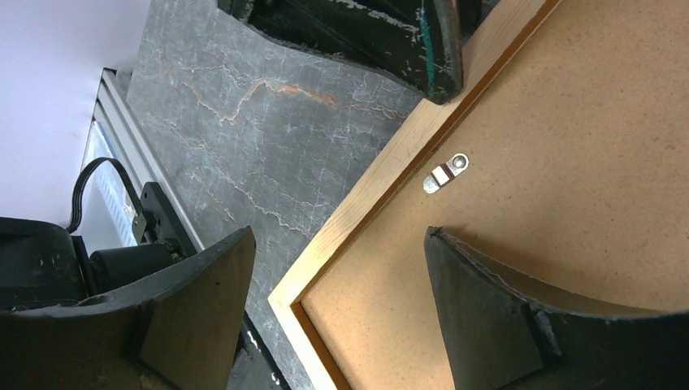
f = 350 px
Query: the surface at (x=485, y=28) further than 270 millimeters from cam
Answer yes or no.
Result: no
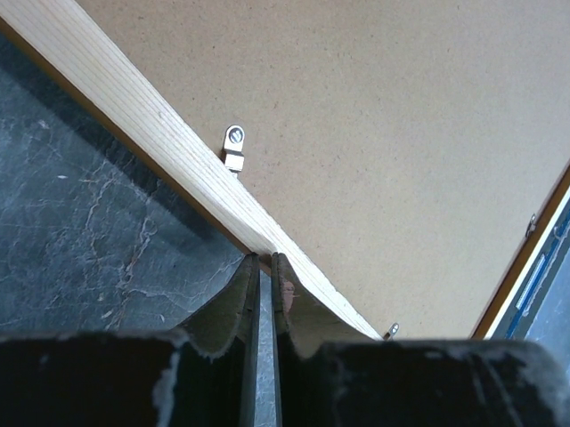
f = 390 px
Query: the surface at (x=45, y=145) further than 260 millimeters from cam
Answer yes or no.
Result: no
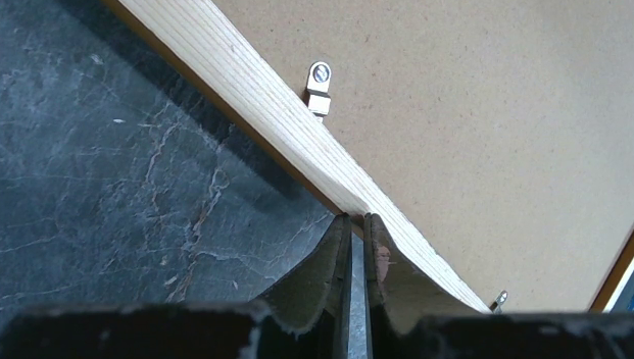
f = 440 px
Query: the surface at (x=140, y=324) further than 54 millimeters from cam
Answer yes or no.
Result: no
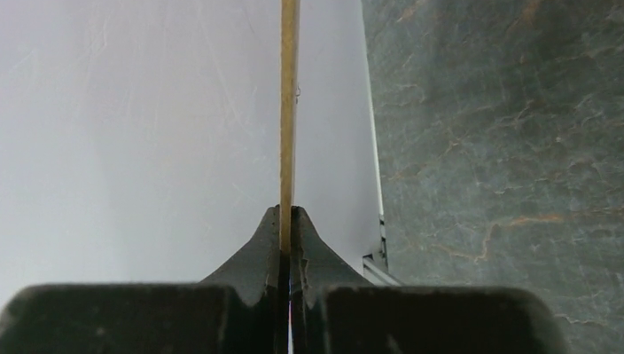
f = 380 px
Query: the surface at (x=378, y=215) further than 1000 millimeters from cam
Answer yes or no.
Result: no
